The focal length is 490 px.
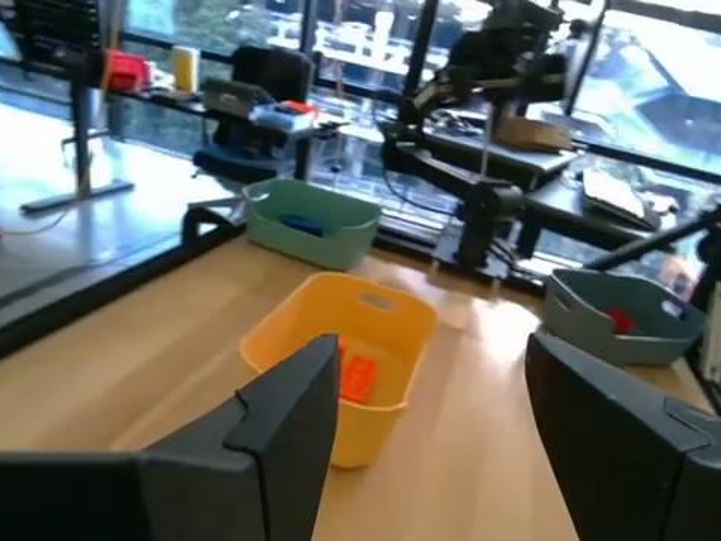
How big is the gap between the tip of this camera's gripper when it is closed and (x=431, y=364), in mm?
479

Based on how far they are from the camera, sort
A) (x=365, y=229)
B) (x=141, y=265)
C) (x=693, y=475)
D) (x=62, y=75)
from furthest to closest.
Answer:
(x=62, y=75) → (x=365, y=229) → (x=141, y=265) → (x=693, y=475)

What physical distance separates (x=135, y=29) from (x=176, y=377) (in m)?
3.562

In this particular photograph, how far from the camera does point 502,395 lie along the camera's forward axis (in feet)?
1.778

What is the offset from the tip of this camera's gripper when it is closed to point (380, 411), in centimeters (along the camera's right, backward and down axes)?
(0.0, -25.6, 8.6)

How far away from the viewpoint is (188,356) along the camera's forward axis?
50.1cm

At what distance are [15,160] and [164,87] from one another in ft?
5.667

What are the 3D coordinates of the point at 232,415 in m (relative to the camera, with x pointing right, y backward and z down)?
(-0.018, -0.070, 0.021)

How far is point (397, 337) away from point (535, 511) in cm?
22.7

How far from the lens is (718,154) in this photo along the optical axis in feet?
9.714

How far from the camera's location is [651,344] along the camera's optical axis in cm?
63.2

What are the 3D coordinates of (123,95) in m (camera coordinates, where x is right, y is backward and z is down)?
(-0.998, -2.098, -0.739)

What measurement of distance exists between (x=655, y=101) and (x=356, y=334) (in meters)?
3.270

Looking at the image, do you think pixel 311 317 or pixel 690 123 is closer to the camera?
pixel 311 317

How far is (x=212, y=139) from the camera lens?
2.708 metres

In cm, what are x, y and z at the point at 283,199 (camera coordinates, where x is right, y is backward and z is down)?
(-13.5, -86.6, -12.5)

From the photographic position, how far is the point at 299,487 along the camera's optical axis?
7.6 cm

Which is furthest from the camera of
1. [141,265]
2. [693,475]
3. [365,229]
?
[365,229]

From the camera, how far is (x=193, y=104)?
6.759 feet

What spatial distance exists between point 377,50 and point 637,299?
8.515 ft

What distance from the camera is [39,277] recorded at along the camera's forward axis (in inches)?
81.91

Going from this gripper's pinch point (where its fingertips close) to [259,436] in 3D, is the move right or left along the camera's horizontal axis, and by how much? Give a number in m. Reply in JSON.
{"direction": "left", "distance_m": 0.029}

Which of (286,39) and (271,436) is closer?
(271,436)

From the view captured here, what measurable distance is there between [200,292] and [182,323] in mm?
79

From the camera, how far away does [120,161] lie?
3399mm

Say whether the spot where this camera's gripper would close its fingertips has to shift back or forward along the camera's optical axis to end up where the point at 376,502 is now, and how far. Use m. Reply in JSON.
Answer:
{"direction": "forward", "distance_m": 0.272}

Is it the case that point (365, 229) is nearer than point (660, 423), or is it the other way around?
point (660, 423)
